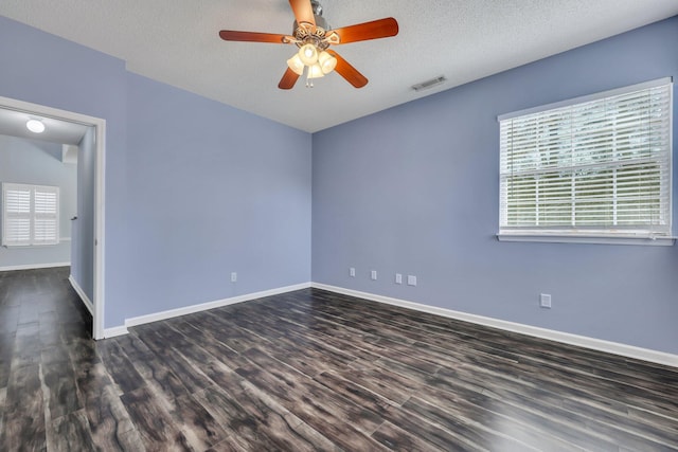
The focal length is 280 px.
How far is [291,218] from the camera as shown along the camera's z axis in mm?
4844

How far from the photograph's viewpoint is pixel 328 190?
4895 millimetres

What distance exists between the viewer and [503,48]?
104 inches

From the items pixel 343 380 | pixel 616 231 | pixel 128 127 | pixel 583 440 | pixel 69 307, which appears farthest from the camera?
pixel 69 307

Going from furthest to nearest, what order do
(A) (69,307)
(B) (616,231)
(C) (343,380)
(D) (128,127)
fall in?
1. (A) (69,307)
2. (D) (128,127)
3. (B) (616,231)
4. (C) (343,380)

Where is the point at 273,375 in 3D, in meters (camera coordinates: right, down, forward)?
(-0.50, 1.15, 2.13)

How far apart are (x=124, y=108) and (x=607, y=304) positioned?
16.6 feet

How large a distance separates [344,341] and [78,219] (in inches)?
201

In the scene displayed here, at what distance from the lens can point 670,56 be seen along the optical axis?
2.27 meters

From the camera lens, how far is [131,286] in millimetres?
3094

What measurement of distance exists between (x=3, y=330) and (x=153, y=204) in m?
1.94

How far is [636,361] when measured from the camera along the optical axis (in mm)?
2326

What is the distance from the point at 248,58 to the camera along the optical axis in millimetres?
2805

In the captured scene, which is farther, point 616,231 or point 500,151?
point 500,151

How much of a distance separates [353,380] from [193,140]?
3389 millimetres

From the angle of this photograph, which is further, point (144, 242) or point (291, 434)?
point (144, 242)

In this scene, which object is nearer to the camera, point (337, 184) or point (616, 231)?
point (616, 231)

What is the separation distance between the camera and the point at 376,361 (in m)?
2.36

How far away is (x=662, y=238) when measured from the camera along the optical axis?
7.44 feet

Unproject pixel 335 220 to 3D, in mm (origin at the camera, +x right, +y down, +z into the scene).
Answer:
(-64, -91, 4797)

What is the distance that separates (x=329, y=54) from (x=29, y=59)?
263 cm

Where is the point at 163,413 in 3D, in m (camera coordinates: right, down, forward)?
(-1.06, 1.14, 1.69)

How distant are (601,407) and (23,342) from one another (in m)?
4.76
